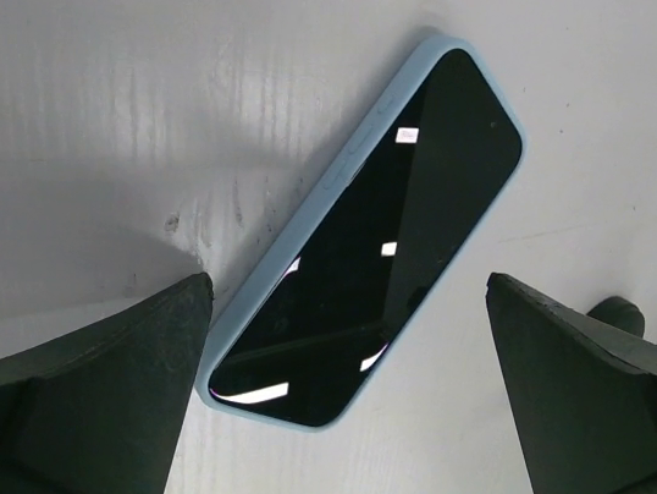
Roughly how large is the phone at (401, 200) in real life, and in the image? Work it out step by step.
Actual size ~ 14.8 cm
Edge pixels: (244, 415), (489, 81)
Size in the image = sqrt((489 - 244)**2 + (415 - 81)**2) = 414 px
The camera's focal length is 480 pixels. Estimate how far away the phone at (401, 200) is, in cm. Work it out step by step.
Depth = focal length * actual size / size in the image = 480 * 14.8 / 414 = 17.2 cm
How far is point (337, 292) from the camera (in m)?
0.171
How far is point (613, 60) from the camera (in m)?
0.232
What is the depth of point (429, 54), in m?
0.156
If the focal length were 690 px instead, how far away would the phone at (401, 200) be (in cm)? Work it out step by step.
Depth = focal length * actual size / size in the image = 690 * 14.8 / 414 = 24.7 cm
